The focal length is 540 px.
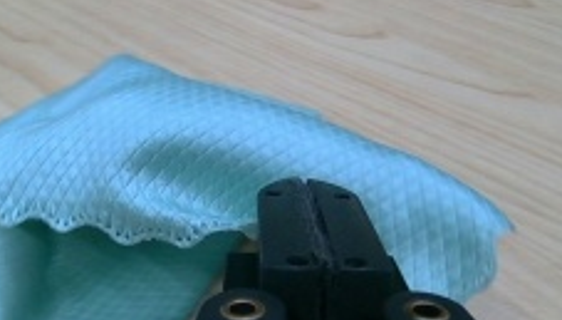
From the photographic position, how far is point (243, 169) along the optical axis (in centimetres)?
11.6

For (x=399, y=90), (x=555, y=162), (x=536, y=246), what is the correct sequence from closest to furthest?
(x=536, y=246) → (x=555, y=162) → (x=399, y=90)

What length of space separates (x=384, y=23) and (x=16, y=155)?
6.89 inches

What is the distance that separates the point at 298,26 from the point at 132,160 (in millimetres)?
138

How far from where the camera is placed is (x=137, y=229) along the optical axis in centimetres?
12.3

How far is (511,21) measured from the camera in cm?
25.3

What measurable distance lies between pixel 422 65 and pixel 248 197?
0.454ft

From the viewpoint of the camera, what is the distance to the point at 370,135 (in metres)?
0.202

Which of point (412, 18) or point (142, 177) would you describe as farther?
point (412, 18)

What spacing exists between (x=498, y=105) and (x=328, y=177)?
13.7 centimetres

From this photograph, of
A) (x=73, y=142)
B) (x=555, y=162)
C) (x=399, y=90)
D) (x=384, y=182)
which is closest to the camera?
(x=384, y=182)

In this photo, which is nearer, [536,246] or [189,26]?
[536,246]

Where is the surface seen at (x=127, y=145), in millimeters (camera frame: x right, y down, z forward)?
(-36, -3, 127)

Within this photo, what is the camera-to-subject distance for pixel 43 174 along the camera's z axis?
0.120 metres

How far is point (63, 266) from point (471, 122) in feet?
0.504

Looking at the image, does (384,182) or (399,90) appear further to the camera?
(399,90)

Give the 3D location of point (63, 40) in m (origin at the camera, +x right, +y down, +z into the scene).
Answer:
(-0.093, -0.050, 0.230)

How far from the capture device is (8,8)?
0.800ft

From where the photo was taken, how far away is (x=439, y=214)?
4.01 inches

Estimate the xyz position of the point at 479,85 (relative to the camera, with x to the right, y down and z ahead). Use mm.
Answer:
(80, -29, 224)

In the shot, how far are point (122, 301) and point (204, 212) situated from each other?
1.70 inches

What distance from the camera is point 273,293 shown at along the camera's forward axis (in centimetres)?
7.3

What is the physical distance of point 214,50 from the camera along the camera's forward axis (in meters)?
0.230
